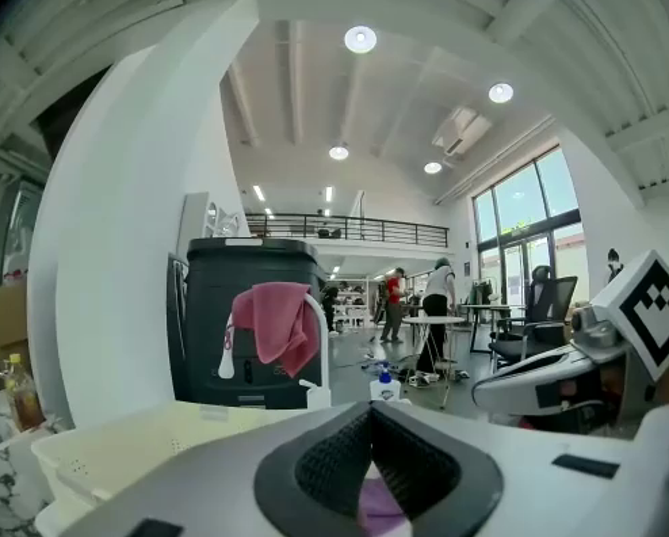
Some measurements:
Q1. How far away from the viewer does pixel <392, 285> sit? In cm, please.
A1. Looking through the camera, pixel <392, 285> is about 370.3 cm away.

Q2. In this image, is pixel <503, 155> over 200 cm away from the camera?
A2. yes

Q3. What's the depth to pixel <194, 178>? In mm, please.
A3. Along the camera's viewing axis, pixel <194, 178> is 1946 mm out.

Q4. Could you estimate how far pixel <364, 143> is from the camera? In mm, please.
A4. The distance from the camera to pixel <364, 143> is 5250 mm.

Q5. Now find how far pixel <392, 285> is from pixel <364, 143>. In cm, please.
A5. The direct distance between pixel <364, 143> and pixel <392, 285> works out to 409.7 cm.

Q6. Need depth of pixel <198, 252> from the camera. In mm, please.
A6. From the viewpoint of this photo, pixel <198, 252> is 708 mm away.

